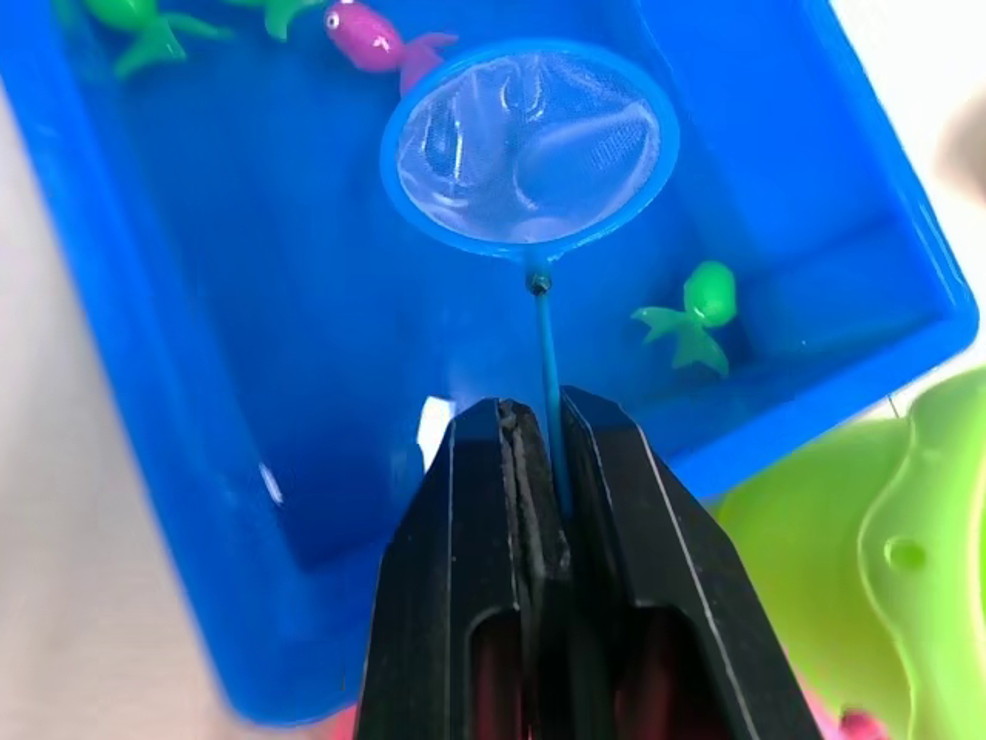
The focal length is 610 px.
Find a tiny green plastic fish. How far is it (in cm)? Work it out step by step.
Position in the image: (710, 289)
Edges: (639, 308), (731, 320)
Size in the image = √((731 − 639)² + (320 − 308)²) = 93 px
Actual size ≈ 2.9 cm
Depth = focal length × actual size / size in the image = 610 × 2.9 / 93 = 19.0 cm
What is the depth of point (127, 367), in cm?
10.1
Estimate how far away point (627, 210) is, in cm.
15.4
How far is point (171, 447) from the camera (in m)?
0.10
